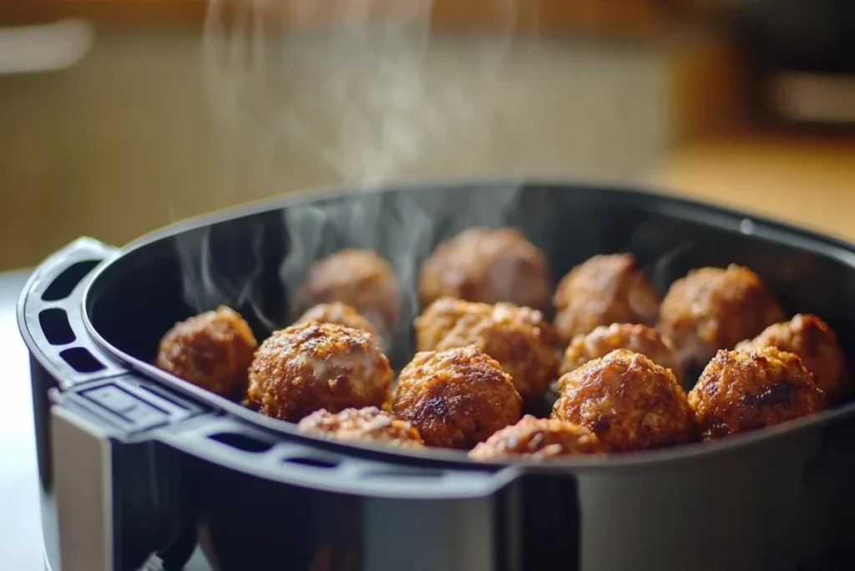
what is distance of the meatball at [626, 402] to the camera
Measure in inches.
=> 16.5 in.
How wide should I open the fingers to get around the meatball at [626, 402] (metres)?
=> 0.039 m.
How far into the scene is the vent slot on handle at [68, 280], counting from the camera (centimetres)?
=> 46.8 cm.
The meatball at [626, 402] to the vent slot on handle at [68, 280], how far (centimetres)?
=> 17.7 cm.
